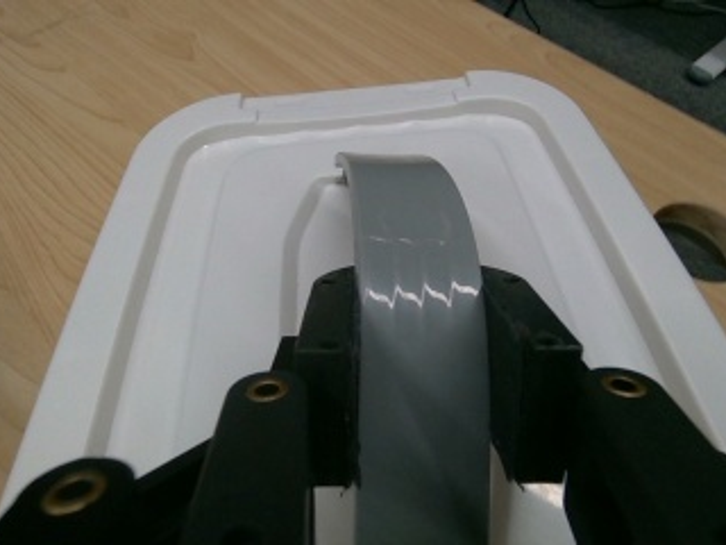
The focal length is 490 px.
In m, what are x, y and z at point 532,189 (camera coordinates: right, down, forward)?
(0.086, -0.042, 0.247)

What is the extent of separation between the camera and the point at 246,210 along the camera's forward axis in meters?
0.243

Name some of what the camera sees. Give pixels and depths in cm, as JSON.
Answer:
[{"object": "grey handle", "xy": [411, 248], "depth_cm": 10.3}, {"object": "white lid", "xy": [203, 228], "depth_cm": 23.6}]

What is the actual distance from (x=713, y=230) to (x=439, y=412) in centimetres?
24.6

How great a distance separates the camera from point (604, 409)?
0.064 meters

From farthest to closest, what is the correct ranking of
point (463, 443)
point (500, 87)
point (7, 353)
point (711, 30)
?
point (711, 30) > point (500, 87) > point (7, 353) > point (463, 443)

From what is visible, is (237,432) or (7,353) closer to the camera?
(237,432)

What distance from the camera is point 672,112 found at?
29.1cm

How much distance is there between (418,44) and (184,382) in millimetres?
254

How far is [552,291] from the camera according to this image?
215 mm

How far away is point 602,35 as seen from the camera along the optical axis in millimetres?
1285

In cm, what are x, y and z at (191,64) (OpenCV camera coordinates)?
(-10.6, -12.9, 30.8)

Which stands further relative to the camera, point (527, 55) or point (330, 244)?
point (527, 55)

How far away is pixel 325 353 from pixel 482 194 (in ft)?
0.629

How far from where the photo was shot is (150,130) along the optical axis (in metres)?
0.267

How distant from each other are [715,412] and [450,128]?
0.181 meters

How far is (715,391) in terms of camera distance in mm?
178

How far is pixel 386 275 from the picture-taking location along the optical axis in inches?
3.78
